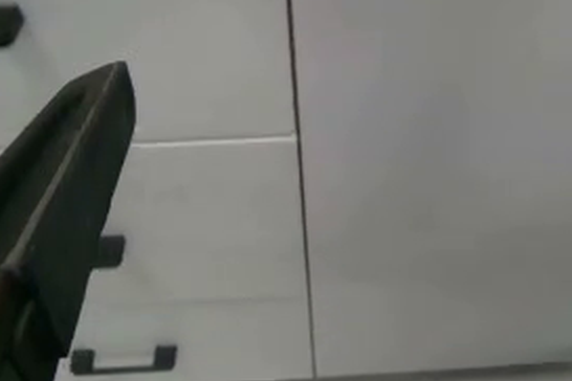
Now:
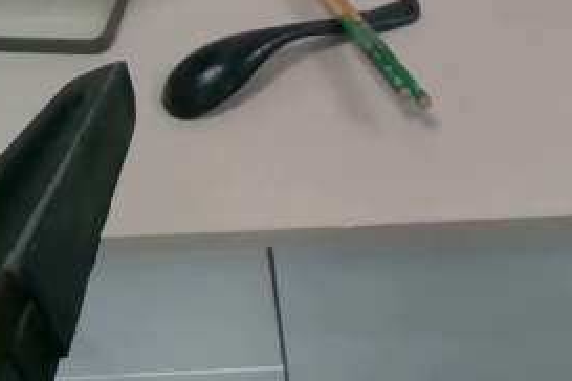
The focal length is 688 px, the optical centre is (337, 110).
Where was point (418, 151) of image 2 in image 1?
out of view
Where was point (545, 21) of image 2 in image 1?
out of view
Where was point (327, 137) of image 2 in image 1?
out of view
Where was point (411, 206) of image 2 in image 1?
out of view
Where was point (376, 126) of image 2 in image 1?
out of view
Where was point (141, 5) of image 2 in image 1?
out of view
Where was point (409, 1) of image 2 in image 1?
out of view
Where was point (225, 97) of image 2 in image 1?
out of view
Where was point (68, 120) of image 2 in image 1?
on the gripper
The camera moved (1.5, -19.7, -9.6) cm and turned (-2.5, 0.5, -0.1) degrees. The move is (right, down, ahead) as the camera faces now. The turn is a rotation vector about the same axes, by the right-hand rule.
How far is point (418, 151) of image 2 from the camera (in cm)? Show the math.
In image 1: out of view, so can't triangulate
Estimated depth ~ 33.7 cm
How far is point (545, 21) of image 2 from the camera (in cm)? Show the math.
In image 1: out of view, so can't triangulate
Estimated depth ~ 40.5 cm
